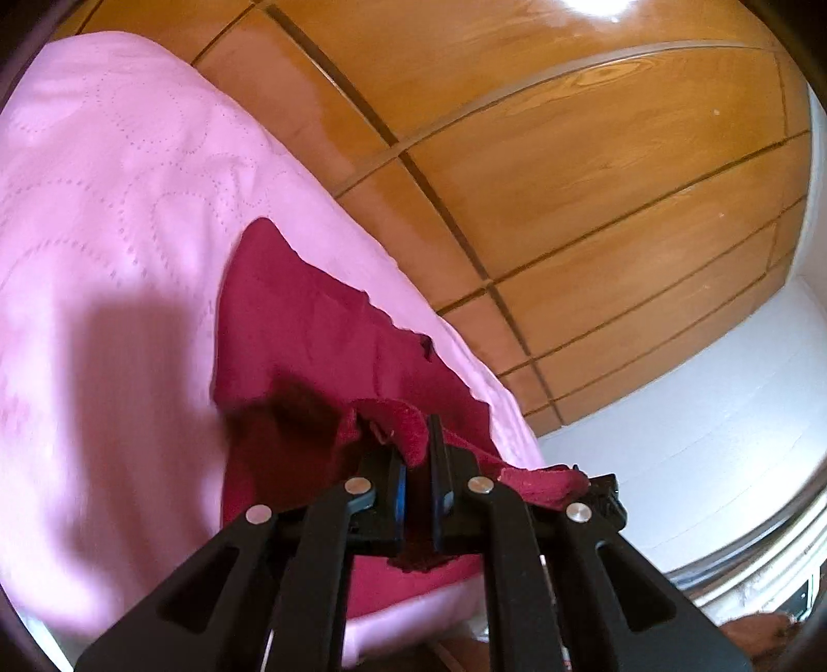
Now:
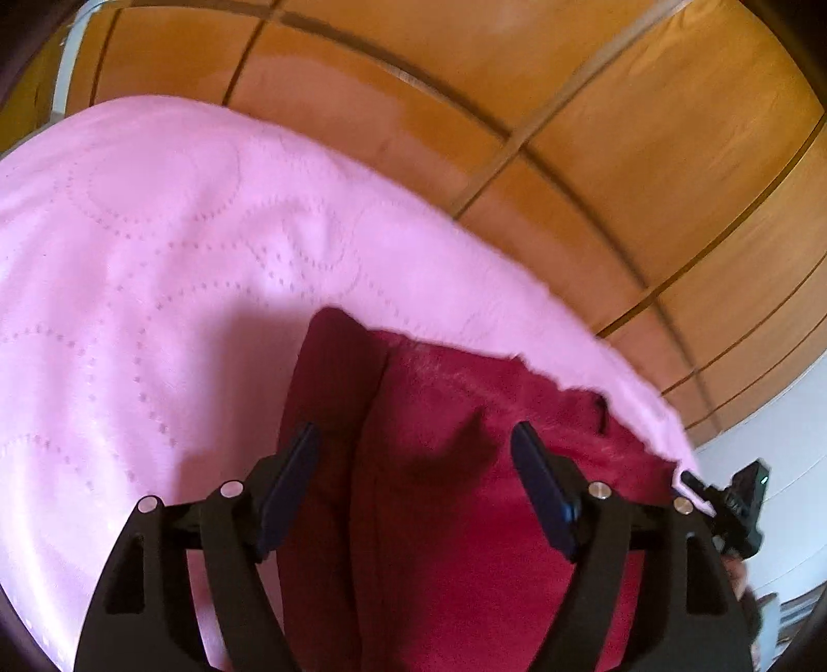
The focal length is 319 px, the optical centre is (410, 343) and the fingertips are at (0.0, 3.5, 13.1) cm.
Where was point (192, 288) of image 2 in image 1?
[180, 192]
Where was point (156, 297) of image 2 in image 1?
[161, 189]
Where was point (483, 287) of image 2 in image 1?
[347, 244]
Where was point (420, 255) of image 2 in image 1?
[308, 213]
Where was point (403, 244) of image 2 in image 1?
[298, 203]
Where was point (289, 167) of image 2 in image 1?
[237, 131]
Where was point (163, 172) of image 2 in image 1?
[162, 110]
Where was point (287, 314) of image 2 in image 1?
[229, 225]
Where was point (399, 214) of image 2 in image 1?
[300, 183]
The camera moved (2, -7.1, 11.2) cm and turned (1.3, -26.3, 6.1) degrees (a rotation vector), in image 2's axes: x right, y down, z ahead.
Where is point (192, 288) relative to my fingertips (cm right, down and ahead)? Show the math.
Match in image 1: (180, 192)
Lens distortion: too large to triangulate
Depth by eye ≈ 13.7 cm
Right of the camera ≈ -11.5 cm
Down from the camera ≈ -2.9 cm
Offset = (right, down, depth) − fingertips = (-11.5, -2.9, 13.7) − (0.0, 3.5, 13.1) = (-11.5, -6.4, 0.6) cm
Between the fingers? no
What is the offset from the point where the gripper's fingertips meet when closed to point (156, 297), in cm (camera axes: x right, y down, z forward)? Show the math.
Match in image 1: (161, 189)
Lens distortion: too large to triangulate
Depth by eye ≈ 12.2 cm
Right of the camera ≈ -12.9 cm
Down from the camera ≈ -2.3 cm
Offset = (right, down, depth) − fingertips = (-12.9, -2.3, 12.2) − (0.0, 3.5, 13.1) = (-12.9, -5.8, -0.9) cm
Between the fingers? no
